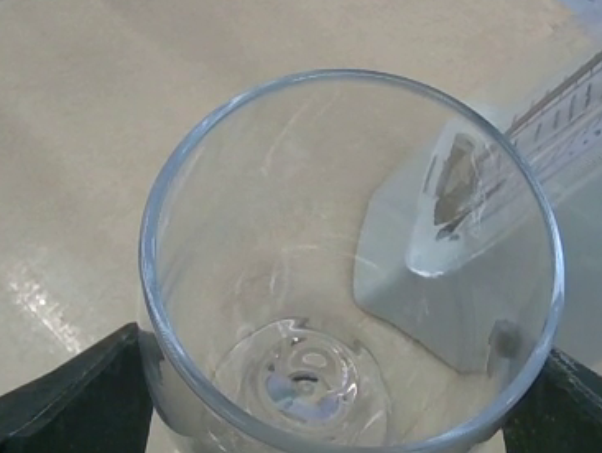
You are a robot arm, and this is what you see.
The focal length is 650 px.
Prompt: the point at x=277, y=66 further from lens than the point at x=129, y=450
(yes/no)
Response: Yes.

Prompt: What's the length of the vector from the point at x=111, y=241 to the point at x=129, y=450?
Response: 18.7 cm.

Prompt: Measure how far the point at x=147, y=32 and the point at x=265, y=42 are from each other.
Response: 6.2 cm.

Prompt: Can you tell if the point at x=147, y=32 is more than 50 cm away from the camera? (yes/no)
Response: No.

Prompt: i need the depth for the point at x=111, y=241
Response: 29.8 cm.

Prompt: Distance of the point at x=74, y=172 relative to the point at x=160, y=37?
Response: 8.7 cm.

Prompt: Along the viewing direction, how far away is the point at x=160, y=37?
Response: 34.6 cm.

